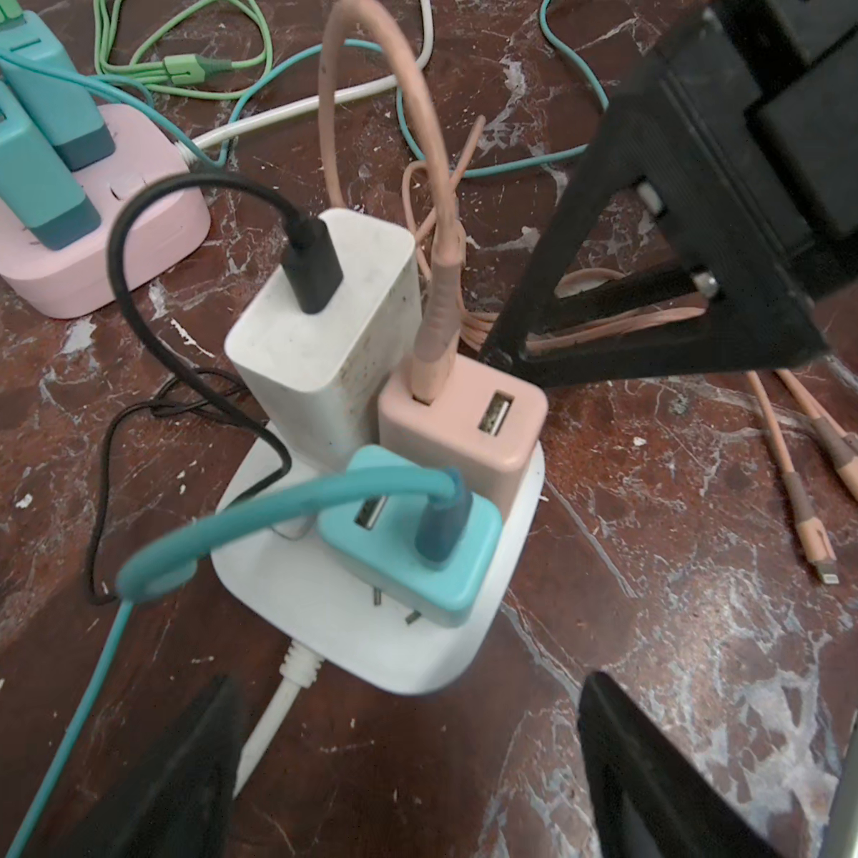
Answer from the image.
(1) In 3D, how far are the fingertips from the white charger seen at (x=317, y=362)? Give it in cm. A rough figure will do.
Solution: 7
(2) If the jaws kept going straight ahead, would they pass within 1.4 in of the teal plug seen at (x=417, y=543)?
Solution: Yes
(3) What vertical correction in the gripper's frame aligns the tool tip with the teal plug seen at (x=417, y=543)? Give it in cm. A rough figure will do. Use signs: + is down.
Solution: -2
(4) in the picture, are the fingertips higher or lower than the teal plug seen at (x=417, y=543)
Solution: Lower
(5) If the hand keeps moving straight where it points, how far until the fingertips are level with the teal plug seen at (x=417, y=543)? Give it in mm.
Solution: 18
